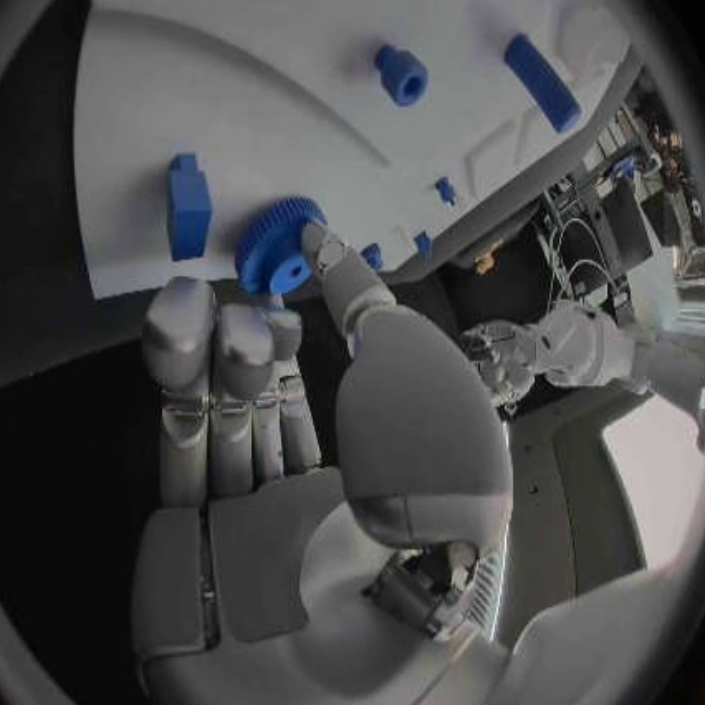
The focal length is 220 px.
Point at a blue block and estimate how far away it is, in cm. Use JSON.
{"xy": [187, 204], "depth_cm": 5.5}
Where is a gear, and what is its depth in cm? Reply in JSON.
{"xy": [275, 247], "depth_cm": 12.7}
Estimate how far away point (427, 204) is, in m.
0.194
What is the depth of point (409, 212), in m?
0.194
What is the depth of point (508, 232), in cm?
95.8
